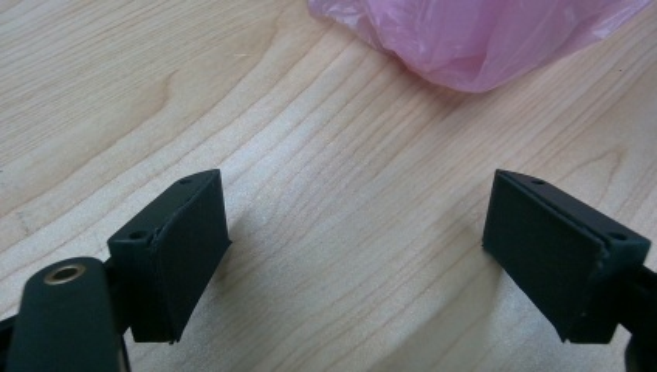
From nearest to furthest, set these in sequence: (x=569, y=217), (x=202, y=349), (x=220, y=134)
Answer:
1. (x=569, y=217)
2. (x=202, y=349)
3. (x=220, y=134)

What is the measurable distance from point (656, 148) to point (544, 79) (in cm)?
4.4

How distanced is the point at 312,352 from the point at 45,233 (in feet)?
0.298

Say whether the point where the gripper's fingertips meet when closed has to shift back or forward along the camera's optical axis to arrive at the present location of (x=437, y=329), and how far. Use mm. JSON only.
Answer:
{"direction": "back", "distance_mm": 21}

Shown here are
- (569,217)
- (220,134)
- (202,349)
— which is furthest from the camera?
(220,134)

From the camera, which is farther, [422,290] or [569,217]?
[422,290]

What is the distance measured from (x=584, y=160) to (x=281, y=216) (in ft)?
0.351

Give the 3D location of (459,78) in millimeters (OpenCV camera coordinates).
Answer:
(49, -40, 124)

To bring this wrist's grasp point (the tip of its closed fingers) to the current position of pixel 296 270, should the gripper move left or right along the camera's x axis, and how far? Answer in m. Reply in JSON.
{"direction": "left", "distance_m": 0.019}

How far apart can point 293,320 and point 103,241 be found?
2.54 inches

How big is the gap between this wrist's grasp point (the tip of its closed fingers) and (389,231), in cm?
1.4

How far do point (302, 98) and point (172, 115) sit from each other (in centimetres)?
4.9

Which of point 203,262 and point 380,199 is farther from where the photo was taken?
point 380,199

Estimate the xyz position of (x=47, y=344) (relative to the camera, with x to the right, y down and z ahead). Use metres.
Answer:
(-0.040, 0.023, 0.048)

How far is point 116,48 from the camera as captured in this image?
140 mm

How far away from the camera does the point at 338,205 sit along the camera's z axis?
109mm

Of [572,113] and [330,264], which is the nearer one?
[330,264]

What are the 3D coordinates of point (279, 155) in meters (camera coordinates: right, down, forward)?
(-0.017, -0.011, 0.117)

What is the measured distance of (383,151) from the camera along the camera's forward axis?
0.118m

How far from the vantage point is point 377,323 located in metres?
0.093

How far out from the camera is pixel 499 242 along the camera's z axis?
85 mm

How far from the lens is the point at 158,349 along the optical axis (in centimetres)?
8.6

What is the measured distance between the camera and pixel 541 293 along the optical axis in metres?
0.071

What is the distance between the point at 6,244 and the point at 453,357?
0.136m

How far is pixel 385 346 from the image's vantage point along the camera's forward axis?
9.1cm

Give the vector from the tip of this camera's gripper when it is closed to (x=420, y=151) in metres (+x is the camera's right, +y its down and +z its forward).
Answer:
(0.023, -0.020, 0.005)

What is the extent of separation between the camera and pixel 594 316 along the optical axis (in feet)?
0.203
